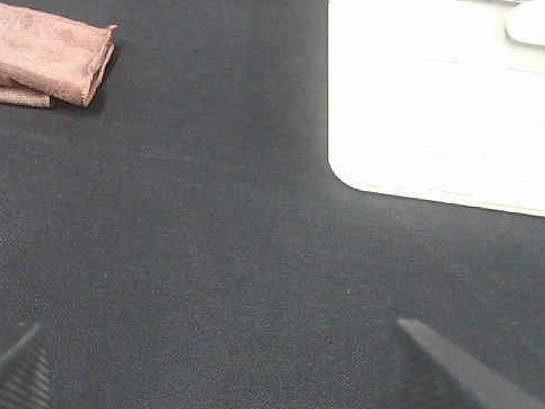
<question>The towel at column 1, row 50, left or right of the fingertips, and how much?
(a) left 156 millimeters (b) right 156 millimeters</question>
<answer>(a) left 156 millimeters</answer>
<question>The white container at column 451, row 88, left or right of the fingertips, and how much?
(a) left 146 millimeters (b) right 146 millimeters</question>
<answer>(b) right 146 millimeters</answer>
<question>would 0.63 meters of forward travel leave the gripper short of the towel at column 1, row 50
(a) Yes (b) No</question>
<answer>(b) No</answer>
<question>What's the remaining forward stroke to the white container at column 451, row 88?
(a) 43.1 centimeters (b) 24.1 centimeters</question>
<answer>(b) 24.1 centimeters</answer>
